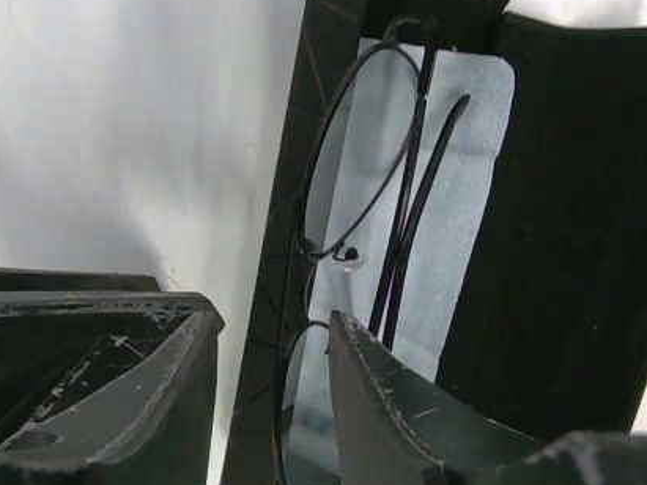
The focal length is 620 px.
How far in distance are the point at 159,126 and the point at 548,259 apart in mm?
129

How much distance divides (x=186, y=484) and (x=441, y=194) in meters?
0.118

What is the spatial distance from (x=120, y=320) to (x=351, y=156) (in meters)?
0.085

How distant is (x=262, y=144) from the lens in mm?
201

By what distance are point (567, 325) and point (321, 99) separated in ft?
0.289

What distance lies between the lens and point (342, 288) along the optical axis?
7.95 inches

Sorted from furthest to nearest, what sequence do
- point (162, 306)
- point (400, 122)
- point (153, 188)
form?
point (153, 188), point (400, 122), point (162, 306)

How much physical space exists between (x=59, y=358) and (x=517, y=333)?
12.2 centimetres

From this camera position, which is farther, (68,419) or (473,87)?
(473,87)

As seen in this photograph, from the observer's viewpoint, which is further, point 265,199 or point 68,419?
point 265,199

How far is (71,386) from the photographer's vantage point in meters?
0.146

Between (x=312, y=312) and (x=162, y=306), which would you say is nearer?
(x=162, y=306)

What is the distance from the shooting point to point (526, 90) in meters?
0.172

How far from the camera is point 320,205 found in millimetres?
169

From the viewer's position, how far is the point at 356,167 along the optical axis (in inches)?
7.63

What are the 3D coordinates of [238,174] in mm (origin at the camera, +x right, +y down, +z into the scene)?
(-28, -23, 203)

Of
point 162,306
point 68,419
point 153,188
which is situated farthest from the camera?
point 153,188

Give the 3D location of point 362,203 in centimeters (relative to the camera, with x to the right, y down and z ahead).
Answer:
(1.2, -1.2, 19.6)

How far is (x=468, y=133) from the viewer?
179 millimetres

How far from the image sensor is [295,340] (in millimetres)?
175

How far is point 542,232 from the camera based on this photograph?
17.1cm

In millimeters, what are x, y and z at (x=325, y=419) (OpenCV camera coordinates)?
(0, 60, 209)
